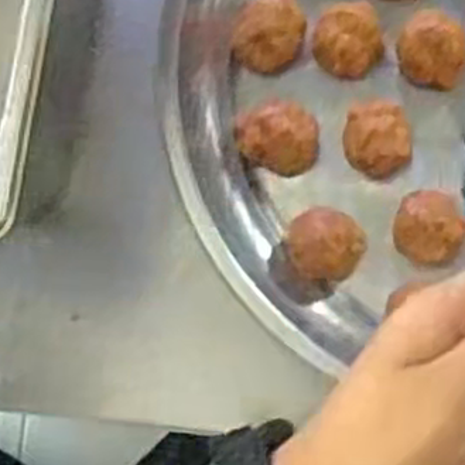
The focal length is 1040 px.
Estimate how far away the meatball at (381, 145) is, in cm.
58.2
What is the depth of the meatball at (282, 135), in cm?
58.7
